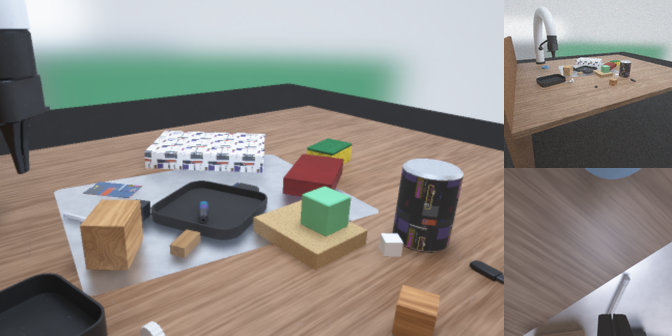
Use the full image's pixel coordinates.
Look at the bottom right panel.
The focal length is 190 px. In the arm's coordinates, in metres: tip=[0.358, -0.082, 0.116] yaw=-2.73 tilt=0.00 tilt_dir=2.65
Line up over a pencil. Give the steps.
Pencil: pixel (619, 294)
Going straight down, the gripper lands at: (601, 249)
Offset right in the image ≈ 0.022 m
Offset up in the image ≈ -0.054 m
Image right, in the arm's axes = (cos(yaw), sin(yaw)) = (cos(-2.73), sin(-2.73)) = (-0.916, -0.400)
Image up, in the arm's axes = (-sin(yaw), cos(yaw)) = (0.400, -0.916)
Move = offset right × image right + offset up × image up = 0.022 × (-0.916, -0.400) + (-0.054) × (0.400, -0.916) = (-0.042, 0.041) m
Goal = tip + move = (0.358, -0.082) + (-0.042, 0.041) = (0.316, -0.041) m
Length of the move = √((-0.042)² + 0.041²) = 0.059 m
Lined up to begin with (within 0.02 m)? 0.059 ≥ 0.02, so no
